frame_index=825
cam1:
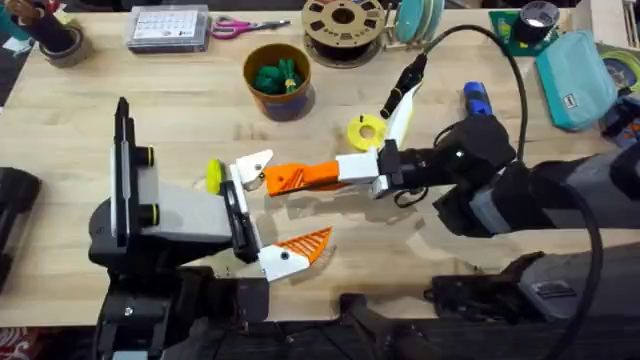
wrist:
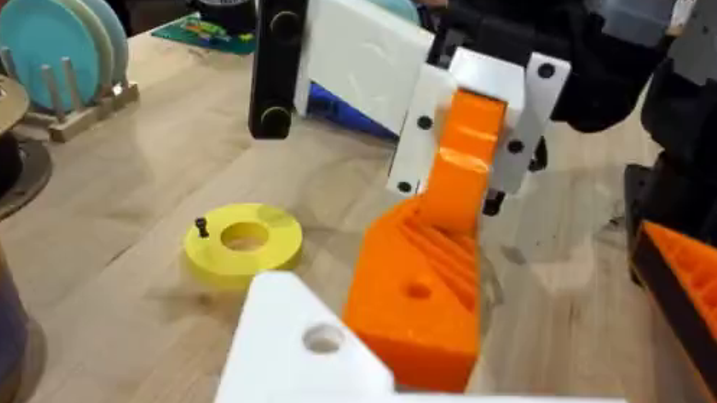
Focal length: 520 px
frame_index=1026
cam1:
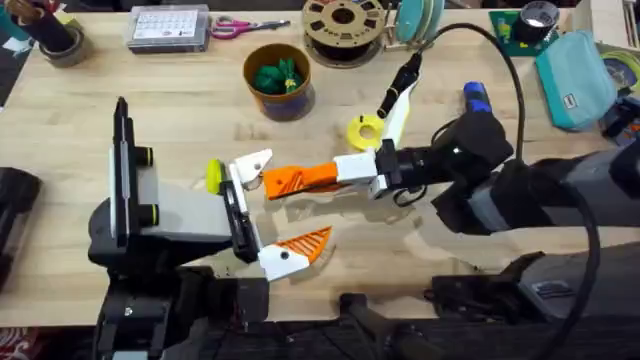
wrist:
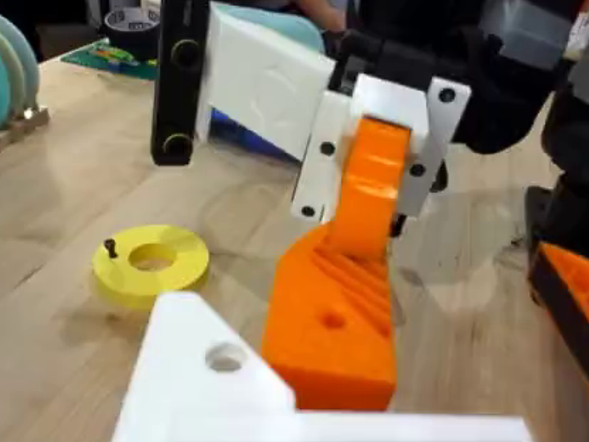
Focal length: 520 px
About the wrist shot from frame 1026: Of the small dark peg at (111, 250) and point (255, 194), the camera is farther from point (255, 194).
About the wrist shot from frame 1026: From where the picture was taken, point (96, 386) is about 0.326m away.
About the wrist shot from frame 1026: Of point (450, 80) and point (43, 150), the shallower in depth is point (450, 80).
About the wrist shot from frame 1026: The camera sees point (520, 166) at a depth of 0.646m.
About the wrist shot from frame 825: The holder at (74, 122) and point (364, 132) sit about 0.298m from each other.
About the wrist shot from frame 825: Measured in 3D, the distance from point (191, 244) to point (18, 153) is 0.214m.
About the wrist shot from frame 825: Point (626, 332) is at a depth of 0.376m.
